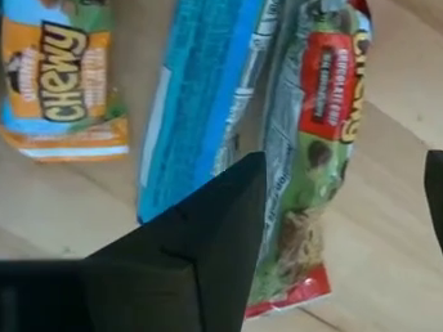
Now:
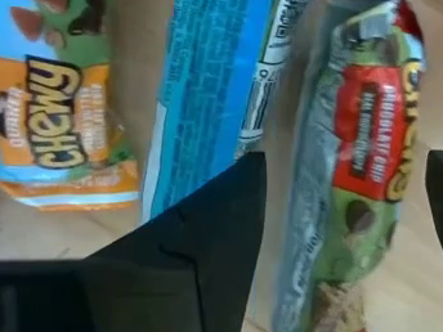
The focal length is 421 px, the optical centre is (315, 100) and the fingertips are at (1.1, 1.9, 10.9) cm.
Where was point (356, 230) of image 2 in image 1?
[316, 165]
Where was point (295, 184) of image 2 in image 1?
[266, 136]
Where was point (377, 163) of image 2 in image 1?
[333, 110]
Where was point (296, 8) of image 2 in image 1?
out of view
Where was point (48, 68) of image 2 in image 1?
[61, 32]
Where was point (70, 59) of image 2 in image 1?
[80, 25]
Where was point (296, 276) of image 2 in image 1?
[267, 211]
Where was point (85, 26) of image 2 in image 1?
out of view
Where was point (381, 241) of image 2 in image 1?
[336, 174]
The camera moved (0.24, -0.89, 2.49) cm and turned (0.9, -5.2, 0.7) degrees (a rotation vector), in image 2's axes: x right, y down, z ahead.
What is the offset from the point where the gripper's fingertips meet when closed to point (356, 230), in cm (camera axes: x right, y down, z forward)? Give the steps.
In image 1: (316, 165)
Lens distortion: small
Corrected for the turn = (316, 165) rotated by (-0.9, 5.2, -0.7) degrees = (355, 172)
Shift in y = 172 - 230 = -58 px
Pixels from centre = 172 - 100 = 72 px
Depth = (focal length * move down - pixels from centre * move ahead) / shift = (421 * (-0.89) - 72 * 2.49) / (-58) = (-374.69 - 179.28) / (-58) = -553.97 / (-58) = 9.6 cm
Right of the camera = (x - centre x) * depth / focal length = (356 - 315) * 9.6 / 421 = 0.9 cm
Down from the camera = (y - centre y) * depth / focal length = (230 - 100) * 9.6 / 421 = 3.0 cm
From the fingertips = (right, down, depth) - fingertips = (0.9, 3.0, 9.6) - (1.1, 1.9, 10.9) = (-0.2, 1.1, -1.3) cm
If I closed now, would that point be between the fingertips? yes
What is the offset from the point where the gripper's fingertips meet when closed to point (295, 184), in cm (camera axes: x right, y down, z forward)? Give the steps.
In image 1: (266, 136)
Lens distortion: small
Corrected for the turn = (266, 136) rotated by (-0.9, 5.2, -0.7) degrees = (305, 143)
Shift in y = 143 - 184 = -41 px
Pixels from centre = 143 - 100 = 43 px
Depth = (focal length * move down - pixels from centre * move ahead) / shift = (421 * (-0.89) - 43 * 2.49) / (-41) = (-374.69 - 107.07) / (-41) = -481.76 / (-41) = 11.8 cm
Right of the camera = (x - centre x) * depth / focal length = (295 - 315) * 11.8 / 421 = -0.6 cm
Down from the camera = (y - centre y) * depth / focal length = (184 - 100) * 11.8 / 421 = 2.4 cm
From the fingertips = (right, down, depth) - fingertips = (-0.6, 2.4, 11.8) - (1.1, 1.9, 10.9) = (-1.7, 0.5, 0.9) cm
If I closed now, would that point be between the fingertips? maybe
